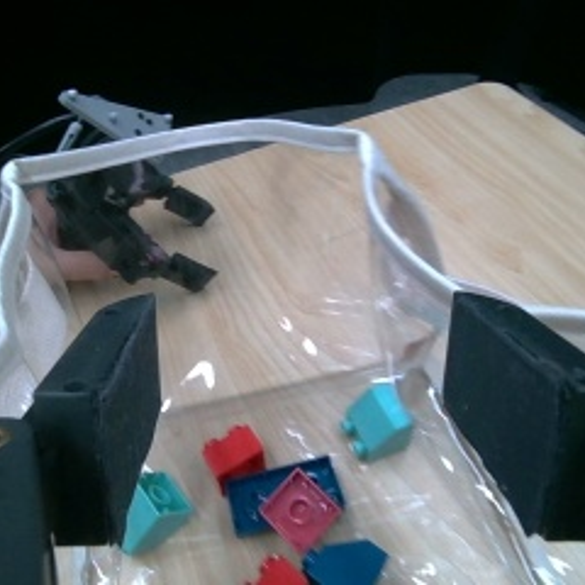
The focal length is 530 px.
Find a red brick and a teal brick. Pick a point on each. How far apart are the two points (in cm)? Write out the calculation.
Red brick: pixel (232, 454), depth ≈ 30.1 cm
Teal brick: pixel (376, 422), depth ≈ 31.1 cm
Difference across the image ≈ 8.5 cm
Depth difference = 31.1 − 30.1 = 1.0 cm
Straight-line distance = √(difference across the image² + depth difference²) = √(8.5² + 1.0²) = 8.6 cm
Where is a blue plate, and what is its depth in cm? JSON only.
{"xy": [244, 500], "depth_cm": 30.1}
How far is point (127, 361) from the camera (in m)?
0.08
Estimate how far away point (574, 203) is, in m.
0.46
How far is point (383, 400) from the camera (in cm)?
31.2
